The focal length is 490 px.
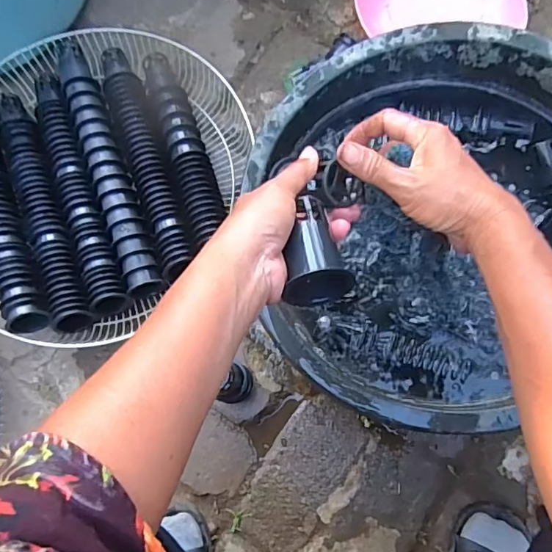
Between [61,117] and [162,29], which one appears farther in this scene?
[162,29]

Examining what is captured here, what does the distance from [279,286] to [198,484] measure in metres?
0.39

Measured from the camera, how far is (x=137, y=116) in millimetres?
703

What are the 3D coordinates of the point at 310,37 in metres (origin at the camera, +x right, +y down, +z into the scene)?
(0.054, -0.354, 0.799)

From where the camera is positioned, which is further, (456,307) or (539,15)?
(539,15)

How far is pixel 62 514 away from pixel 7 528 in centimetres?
2.1

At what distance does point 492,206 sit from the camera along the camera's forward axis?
12.57 inches

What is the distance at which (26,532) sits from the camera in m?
0.19

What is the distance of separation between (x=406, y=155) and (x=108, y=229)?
0.42 m

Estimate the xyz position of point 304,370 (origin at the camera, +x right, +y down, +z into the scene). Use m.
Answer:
(0.028, 0.094, 0.474)

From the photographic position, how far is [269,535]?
1.884 feet

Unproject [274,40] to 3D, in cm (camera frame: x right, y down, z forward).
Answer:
(0.0, -34.9, 80.1)

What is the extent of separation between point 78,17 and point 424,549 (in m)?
0.90

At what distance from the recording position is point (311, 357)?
1.570 ft

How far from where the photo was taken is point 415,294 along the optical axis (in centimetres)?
50.9

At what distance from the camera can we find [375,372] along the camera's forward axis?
0.48 m

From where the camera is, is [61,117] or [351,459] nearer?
[351,459]

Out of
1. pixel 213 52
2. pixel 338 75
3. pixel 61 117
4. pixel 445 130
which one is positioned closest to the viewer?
pixel 445 130

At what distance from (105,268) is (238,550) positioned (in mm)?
388

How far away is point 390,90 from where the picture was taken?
60.1 cm

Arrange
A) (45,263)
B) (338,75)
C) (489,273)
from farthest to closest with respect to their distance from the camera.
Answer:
(45,263)
(338,75)
(489,273)

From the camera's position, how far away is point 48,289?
2.015ft

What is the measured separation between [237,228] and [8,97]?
586 millimetres
